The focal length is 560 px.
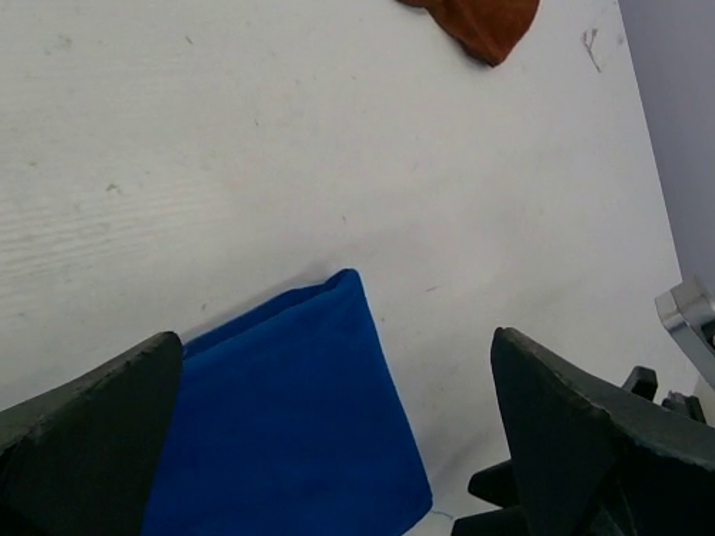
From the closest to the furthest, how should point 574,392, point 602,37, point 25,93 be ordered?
point 574,392
point 25,93
point 602,37

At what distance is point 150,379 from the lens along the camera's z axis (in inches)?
4.97

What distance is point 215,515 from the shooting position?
256 millimetres

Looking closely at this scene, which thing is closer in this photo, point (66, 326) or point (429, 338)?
point (66, 326)

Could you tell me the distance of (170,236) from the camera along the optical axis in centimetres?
26.8

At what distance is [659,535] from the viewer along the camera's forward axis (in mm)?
68

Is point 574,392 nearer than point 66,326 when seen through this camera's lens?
Yes

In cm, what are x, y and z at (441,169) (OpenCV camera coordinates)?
(5.9, -7.0, 39.3)

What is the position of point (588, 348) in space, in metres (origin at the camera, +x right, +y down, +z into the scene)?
(0.204, 0.071, 0.491)

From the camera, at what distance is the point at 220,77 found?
29.2 cm

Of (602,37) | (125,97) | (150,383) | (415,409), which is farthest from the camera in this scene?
(602,37)

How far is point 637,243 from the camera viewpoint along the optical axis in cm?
57.1

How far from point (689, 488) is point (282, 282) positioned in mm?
255

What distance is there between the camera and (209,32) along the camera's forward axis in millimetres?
290

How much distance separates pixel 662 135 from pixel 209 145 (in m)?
0.582

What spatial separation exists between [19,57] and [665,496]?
27.3 cm

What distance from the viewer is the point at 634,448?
0.074 metres

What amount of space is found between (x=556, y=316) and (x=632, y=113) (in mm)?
284

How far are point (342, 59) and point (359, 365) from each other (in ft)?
0.618

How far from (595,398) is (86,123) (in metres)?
0.240

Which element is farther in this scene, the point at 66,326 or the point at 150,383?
the point at 66,326

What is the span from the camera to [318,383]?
0.293m

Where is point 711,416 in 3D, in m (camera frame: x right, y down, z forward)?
(0.158, 0.066, 0.247)
